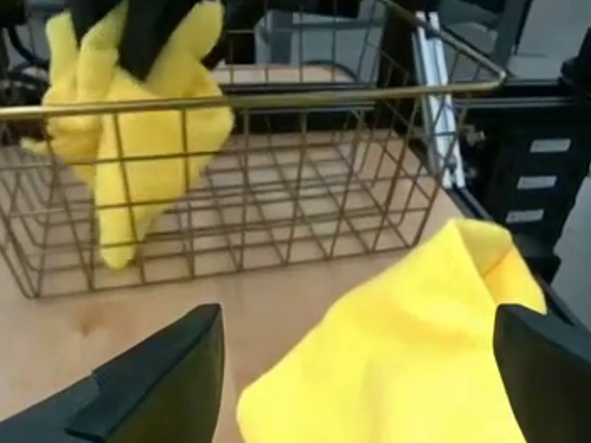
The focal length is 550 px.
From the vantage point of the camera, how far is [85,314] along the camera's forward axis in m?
0.300

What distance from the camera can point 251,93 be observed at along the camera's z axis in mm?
530

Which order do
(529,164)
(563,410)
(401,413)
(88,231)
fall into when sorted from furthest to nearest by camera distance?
(529,164) → (88,231) → (401,413) → (563,410)

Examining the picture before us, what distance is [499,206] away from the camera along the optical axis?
1.931 ft

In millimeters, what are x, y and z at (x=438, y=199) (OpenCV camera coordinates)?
(110, -17, 418)

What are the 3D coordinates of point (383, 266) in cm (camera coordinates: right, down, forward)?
(5.6, 2.9, 34.6)

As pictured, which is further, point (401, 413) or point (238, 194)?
point (238, 194)

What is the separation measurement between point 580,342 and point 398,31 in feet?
1.435

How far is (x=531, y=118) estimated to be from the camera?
54.1cm

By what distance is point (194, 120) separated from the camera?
0.259 meters

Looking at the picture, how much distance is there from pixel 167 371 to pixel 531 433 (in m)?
0.062

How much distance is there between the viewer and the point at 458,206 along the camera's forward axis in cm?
41.4

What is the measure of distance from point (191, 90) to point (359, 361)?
6.47 inches

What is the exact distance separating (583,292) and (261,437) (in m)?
1.632

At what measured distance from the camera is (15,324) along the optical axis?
0.957 feet

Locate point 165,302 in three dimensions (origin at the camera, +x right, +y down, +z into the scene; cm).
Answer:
(-7.3, 4.6, 31.0)

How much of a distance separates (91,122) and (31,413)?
0.666ft

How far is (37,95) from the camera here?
0.468 meters

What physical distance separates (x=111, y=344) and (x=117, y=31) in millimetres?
155

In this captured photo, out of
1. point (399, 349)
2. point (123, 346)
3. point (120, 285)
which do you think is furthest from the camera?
point (120, 285)

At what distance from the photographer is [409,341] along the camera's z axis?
235 millimetres

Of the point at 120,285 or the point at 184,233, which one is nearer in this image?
the point at 120,285

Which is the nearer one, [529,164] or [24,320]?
[24,320]
